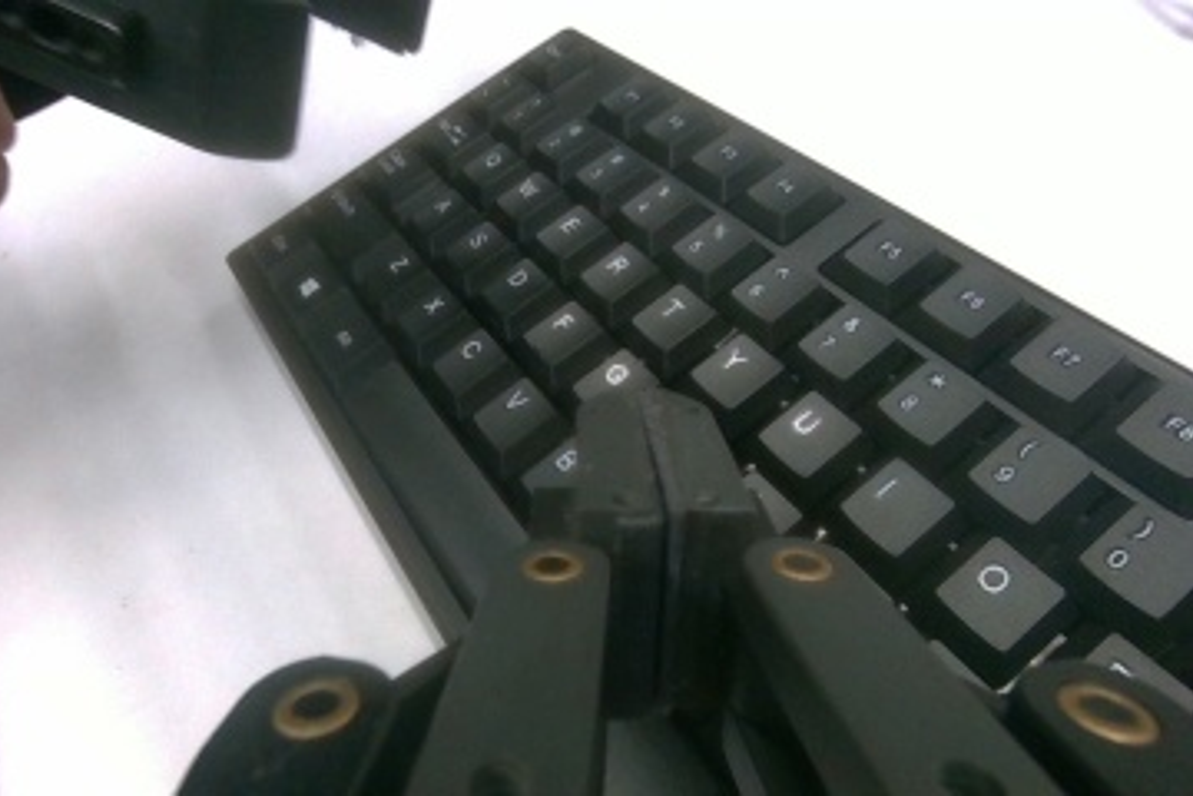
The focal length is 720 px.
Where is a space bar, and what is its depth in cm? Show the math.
Position in the image: (468, 529)
Edge pixels: (398, 503), (467, 457)
Span in pixels = sqrt((467 - 398)^2 + (503 - 457)^2) = 83 px
Real span: about 1.7 cm
Distance = focal length * real span / span in pixels = 720 * 1.7 / 83 = 14.7 cm
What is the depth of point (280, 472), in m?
0.18
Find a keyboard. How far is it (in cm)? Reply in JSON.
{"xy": [584, 243], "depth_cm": 16.7}
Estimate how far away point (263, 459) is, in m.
0.18
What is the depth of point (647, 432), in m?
0.09
